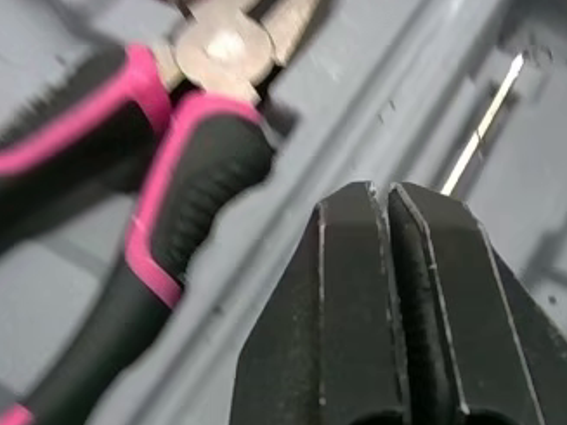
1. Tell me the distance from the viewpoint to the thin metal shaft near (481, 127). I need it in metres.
approx. 0.147 metres
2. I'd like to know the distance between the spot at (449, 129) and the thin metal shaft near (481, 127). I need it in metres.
approx. 0.007 metres
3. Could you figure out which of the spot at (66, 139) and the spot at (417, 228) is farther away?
the spot at (66, 139)
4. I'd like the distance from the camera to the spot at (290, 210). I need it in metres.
approx. 0.132 metres
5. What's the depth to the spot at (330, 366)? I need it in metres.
approx. 0.060 metres
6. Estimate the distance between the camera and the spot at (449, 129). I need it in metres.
approx. 0.146 metres
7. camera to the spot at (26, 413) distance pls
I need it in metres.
approx. 0.111 metres
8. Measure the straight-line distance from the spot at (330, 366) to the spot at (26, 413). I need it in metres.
approx. 0.071 metres
